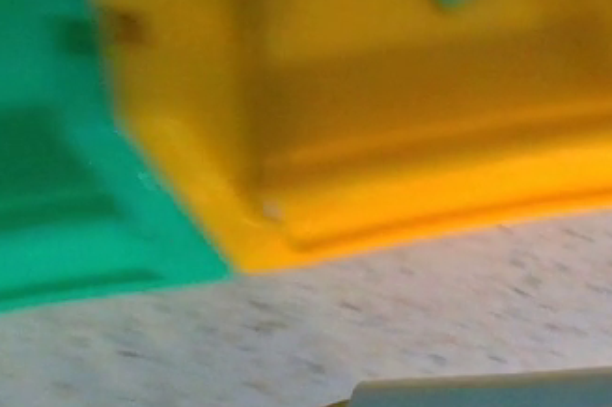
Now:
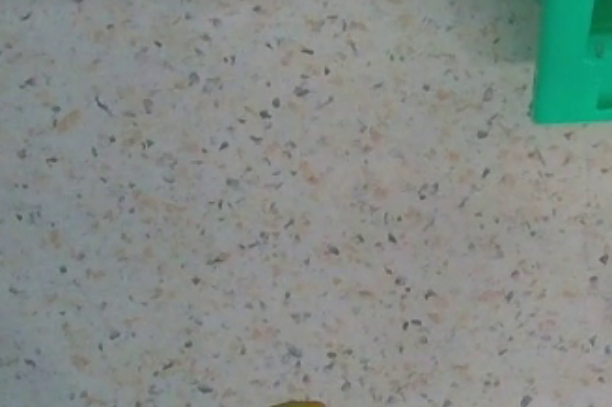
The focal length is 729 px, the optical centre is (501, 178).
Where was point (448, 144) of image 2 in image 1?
out of view
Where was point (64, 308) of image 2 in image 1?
out of view
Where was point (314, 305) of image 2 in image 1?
out of view
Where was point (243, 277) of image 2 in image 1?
out of view
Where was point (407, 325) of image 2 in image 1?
out of view
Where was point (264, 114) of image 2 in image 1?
out of view
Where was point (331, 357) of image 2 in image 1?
out of view
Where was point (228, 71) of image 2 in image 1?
out of view
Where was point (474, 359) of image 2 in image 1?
out of view
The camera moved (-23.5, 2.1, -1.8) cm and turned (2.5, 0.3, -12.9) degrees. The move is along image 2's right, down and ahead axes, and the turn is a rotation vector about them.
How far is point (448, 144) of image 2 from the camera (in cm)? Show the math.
Same point in image 1: out of view, so can't triangulate
Depth ~ 21.3 cm
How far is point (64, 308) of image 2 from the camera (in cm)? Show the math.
Same point in image 1: out of view, so can't triangulate
Depth ~ 20.7 cm
